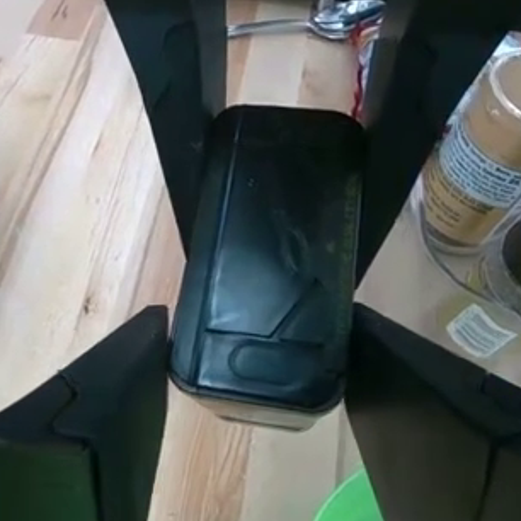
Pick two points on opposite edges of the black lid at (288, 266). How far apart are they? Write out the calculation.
Physical span ≈ 3.0 cm
Endpoints: (187, 254), (354, 274)
Apparent span = sqrt((354 - 187)^2 + (274 - 254)^2) = 168 px
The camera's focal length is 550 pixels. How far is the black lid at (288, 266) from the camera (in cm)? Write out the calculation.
Distance from the camera = focal length * physical span / apparent span = 550 * 3.0 / 168 = 9.8 cm
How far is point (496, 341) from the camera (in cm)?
26.4
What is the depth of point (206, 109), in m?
0.105
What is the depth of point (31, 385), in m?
0.287
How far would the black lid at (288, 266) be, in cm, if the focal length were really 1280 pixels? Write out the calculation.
Distance from the camera = focal length * physical span / apparent span = 1280 * 3.0 / 168 = 22.9 cm
